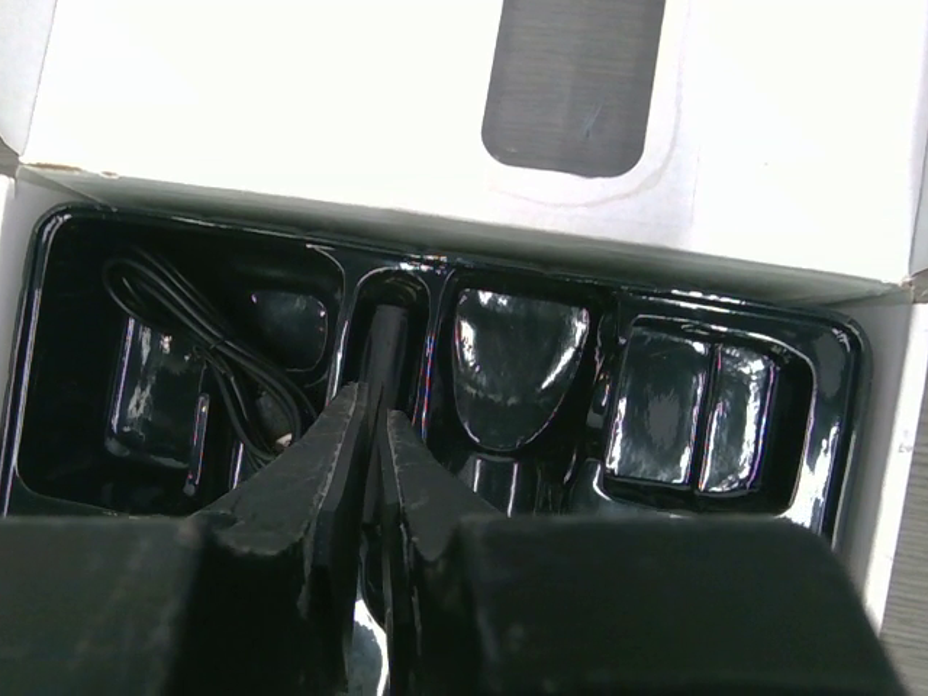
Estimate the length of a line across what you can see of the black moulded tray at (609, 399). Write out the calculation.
Actual size ≈ 25.5 cm
Edge pixels: (13, 359), (865, 383)
Size in pixels = √((865 - 13)² + (383 - 359)²) = 852 px
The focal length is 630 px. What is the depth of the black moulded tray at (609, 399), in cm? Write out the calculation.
Depth = focal length × actual size / size in pixels = 630 × 25.5 / 852 = 18.9 cm
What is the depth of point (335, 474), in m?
0.101
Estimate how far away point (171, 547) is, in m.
0.034
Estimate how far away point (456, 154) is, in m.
0.181
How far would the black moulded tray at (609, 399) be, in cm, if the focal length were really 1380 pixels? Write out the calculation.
Depth = focal length × actual size / size in pixels = 1380 × 25.5 / 852 = 41.3 cm
